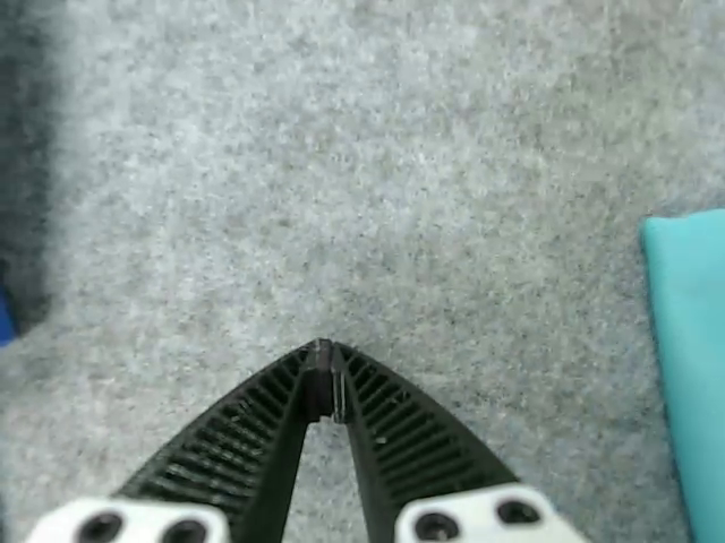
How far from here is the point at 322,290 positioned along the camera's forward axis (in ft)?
0.414

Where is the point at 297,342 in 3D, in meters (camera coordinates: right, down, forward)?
(-0.013, 0.019, 0.127)

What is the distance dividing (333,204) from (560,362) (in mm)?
68

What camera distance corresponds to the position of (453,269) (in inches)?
4.99

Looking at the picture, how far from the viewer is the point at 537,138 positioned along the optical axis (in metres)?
0.126

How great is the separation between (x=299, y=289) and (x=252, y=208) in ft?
0.075

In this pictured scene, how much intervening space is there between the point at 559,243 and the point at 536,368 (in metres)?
0.031

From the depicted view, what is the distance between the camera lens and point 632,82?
0.126 meters

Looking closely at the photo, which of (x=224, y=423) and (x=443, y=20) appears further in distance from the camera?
(x=443, y=20)

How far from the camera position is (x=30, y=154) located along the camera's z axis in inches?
4.91

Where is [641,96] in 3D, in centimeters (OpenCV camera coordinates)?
(7.1, -4.1, 12.6)

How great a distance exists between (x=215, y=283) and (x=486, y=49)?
8.7cm

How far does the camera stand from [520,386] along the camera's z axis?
0.128m

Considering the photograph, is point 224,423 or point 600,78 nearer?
point 224,423

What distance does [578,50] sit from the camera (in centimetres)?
12.6

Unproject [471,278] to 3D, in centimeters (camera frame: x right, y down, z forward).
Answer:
(3.0, 0.3, 12.7)

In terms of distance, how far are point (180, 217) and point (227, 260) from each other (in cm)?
1.5

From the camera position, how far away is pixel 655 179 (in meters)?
0.127

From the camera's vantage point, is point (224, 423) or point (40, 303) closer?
point (224, 423)

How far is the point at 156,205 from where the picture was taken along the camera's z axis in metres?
0.125
